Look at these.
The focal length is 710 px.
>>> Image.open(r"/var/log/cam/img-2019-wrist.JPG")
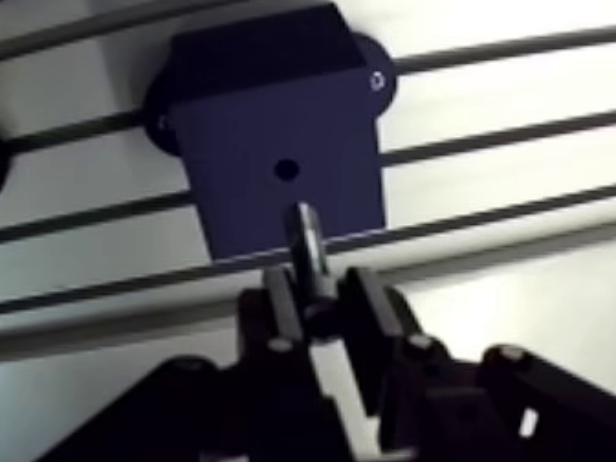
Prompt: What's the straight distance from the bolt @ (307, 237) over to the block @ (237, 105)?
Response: 76mm

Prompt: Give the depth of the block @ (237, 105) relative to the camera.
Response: 249mm

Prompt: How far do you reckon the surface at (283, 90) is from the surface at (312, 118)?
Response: 16mm

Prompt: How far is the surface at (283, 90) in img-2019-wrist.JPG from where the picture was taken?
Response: 248mm

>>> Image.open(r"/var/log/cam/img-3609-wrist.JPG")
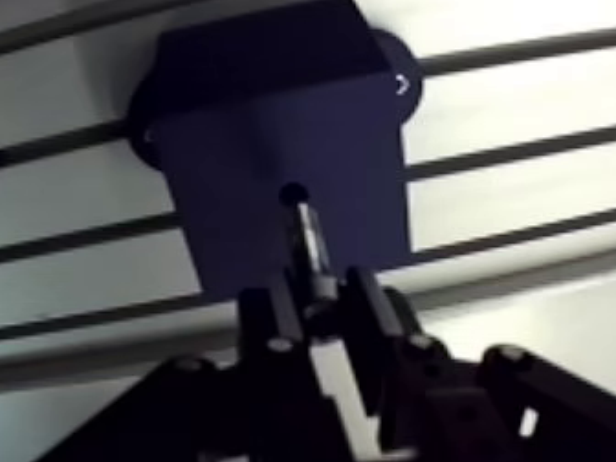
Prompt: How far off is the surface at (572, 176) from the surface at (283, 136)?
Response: 178mm

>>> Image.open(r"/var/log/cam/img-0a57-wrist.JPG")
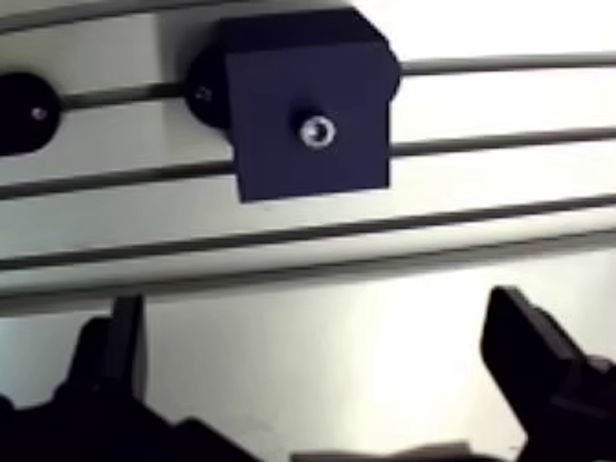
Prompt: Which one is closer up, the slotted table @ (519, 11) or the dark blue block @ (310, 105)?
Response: the dark blue block

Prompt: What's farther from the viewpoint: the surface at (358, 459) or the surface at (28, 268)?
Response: the surface at (358, 459)

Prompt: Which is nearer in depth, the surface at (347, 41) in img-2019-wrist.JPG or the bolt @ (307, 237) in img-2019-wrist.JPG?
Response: the bolt @ (307, 237) in img-2019-wrist.JPG

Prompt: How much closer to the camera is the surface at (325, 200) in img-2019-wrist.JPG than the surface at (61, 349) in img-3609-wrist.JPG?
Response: 71mm

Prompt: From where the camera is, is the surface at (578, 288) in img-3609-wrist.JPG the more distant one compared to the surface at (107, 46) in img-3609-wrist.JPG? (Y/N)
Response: Y

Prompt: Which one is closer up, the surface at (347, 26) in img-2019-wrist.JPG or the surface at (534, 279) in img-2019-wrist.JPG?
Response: the surface at (347, 26) in img-2019-wrist.JPG

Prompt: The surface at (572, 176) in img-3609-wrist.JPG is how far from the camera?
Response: 324mm

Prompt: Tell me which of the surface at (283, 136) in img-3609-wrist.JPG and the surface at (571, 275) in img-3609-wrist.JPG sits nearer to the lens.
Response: the surface at (283, 136) in img-3609-wrist.JPG

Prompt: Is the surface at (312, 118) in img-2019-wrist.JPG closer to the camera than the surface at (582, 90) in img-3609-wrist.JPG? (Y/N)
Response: Y

